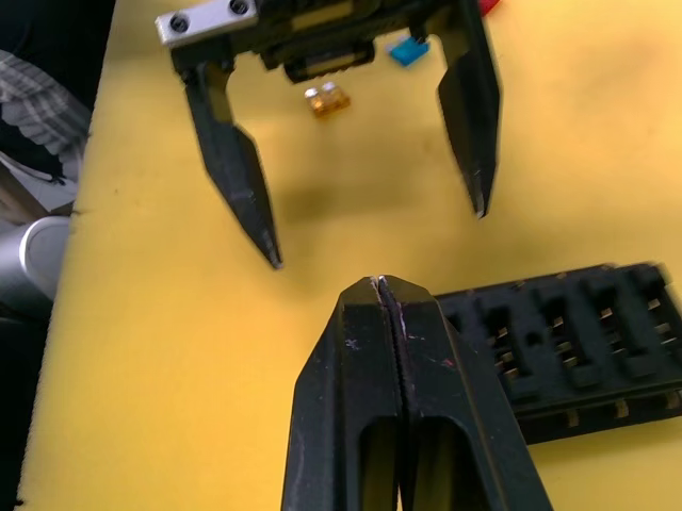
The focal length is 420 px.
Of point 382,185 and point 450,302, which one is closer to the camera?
point 450,302

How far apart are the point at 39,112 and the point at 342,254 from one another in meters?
0.565

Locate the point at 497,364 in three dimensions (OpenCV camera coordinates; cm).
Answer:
(4.5, 3.0, 11.8)

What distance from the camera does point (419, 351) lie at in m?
0.067

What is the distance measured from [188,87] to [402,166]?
0.093m

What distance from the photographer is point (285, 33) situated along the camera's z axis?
0.135 m

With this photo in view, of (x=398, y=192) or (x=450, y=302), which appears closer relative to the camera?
(x=450, y=302)

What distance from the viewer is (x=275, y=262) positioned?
0.475ft

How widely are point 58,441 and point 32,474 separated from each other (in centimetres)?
1.2

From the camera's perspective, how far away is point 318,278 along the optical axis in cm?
16.3

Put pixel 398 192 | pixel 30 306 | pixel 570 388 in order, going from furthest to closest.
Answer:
1. pixel 30 306
2. pixel 398 192
3. pixel 570 388

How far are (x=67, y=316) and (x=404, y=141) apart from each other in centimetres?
16.1

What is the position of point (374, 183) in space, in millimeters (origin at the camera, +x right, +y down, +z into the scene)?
(16, -32, 181)

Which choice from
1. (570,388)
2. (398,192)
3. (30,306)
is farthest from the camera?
(30,306)

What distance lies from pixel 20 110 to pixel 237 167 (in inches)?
21.88

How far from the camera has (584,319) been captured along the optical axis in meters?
0.118

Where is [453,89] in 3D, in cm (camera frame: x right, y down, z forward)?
(4.0, -5.8, 14.3)

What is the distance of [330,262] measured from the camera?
0.543 ft

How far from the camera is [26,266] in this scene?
0.314 m

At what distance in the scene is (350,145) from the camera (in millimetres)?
192

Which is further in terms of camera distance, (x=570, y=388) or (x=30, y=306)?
(x=30, y=306)

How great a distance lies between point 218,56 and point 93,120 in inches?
4.79

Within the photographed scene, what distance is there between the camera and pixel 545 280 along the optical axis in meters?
0.127
